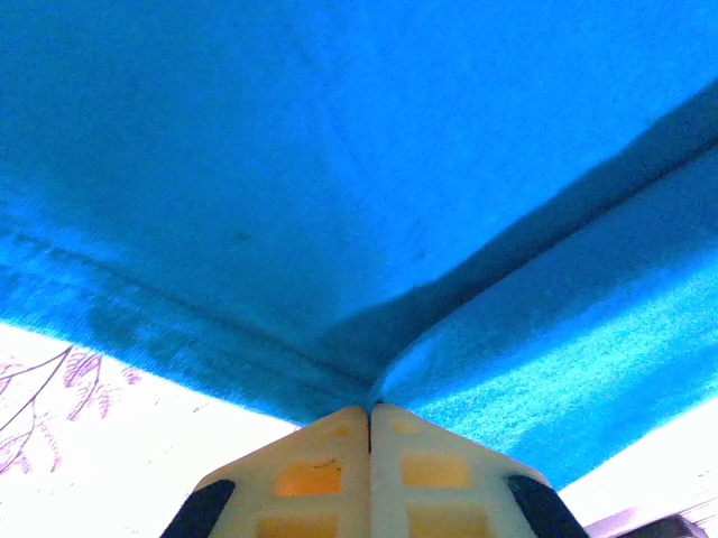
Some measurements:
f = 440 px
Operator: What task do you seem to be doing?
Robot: Handling or folding fabric
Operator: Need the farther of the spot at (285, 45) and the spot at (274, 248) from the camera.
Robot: That's the spot at (274, 248).
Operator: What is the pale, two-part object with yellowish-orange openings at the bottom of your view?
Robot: Your gripper's fingers
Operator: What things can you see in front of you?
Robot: Blue fabric, a white surface with a branch pattern, and gripper fingers
